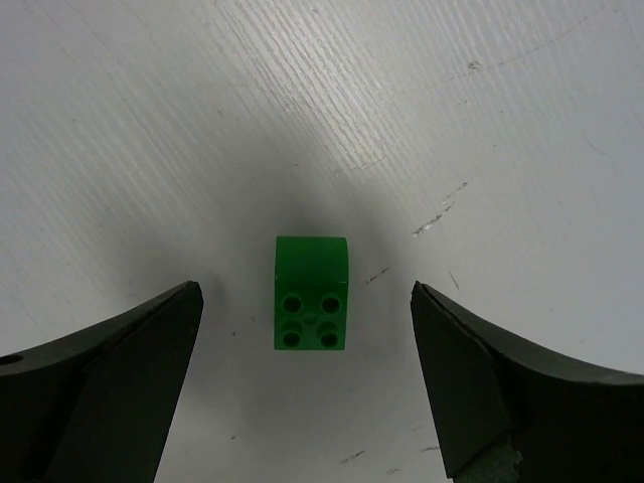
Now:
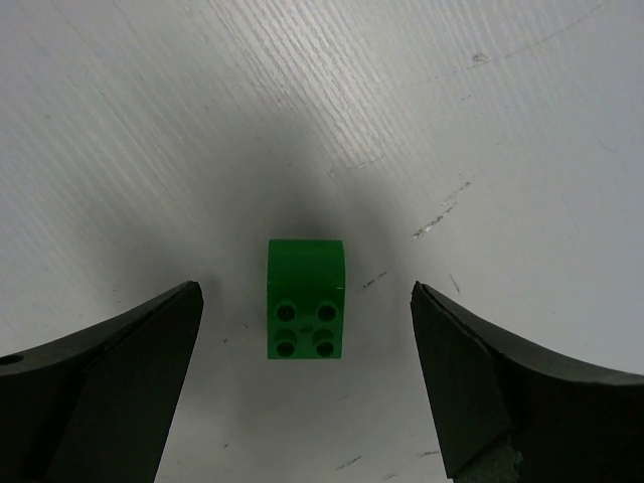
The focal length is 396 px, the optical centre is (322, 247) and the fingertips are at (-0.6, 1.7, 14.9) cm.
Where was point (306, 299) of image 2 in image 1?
[311, 292]
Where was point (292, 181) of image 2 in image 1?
[298, 181]
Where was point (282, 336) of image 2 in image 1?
[288, 327]
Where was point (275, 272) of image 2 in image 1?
[282, 266]
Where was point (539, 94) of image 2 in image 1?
[532, 99]
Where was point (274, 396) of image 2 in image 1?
[280, 388]
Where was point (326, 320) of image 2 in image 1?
[330, 312]
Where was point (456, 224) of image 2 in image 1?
[455, 223]
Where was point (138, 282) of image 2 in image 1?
[153, 276]
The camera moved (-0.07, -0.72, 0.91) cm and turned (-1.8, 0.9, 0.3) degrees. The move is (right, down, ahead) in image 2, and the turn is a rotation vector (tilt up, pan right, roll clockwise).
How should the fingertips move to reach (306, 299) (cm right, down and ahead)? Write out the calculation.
Match in image 1: (311, 292)
Lens distortion: small
Without the rotation = (311, 292) rotated by (1.8, -0.9, -0.3) degrees = (305, 280)
Disparity in y = 280 − 299 = -19 px
Pixels from centre = 280 − 247 = 33 px
Depth = (focal length × move down − pixels from centre × move ahead) ÷ disparity = (396 × (-0.72) − 33 × 0.91) ÷ (-19) = (-285.12 − 30.03) ÷ (-19) = -315.15 ÷ (-19) = 16.6 cm
Right of the camera = (x − centre x) × depth ÷ focal length = (306 − 322) × 16.6 ÷ 396 = -0.7 cm
Down from the camera = (y − centre y) × depth ÷ focal length = (299 − 247) × 16.6 ÷ 396 = 2.2 cm
Offset = (right, down, depth) − fingertips = (-0.7, 2.2, 16.6) − (-0.6, 1.7, 14.9) = (-0.1, 0.5, 1.7) cm
Between the fingers? maybe
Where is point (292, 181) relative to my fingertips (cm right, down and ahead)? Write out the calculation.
Match in image 1: (298, 181)
Lens distortion: small
Without the rotation = (298, 181) rotated by (1.8, -0.9, -0.3) degrees = (291, 168)
Disparity in y = 168 − 181 = -13 px
Pixels from centre = 168 − 247 = -79 px
Depth = (focal length × move down − pixels from centre × move ahead) ÷ disparity = (396 × (-0.72) − (-79) × 0.91) ÷ (-13) = (-285.12 − (-71.89)) ÷ (-13) = -213.23 ÷ (-13) = 16.4 cm
Right of the camera = (x − centre x) × depth ÷ focal length = (292 − 322) × 16.4 ÷ 396 = -1.2 cm
Down from the camera = (y − centre y) × depth ÷ focal length = (181 − 247) × 16.4 ÷ 396 = -2.7 cm
Offset = (right, down, depth) − fingertips = (-1.2, -2.7, 16.4) − (-0.6, 1.7, 14.9) = (-0.6, -4.4, 1.5) cm
Between the fingers? no
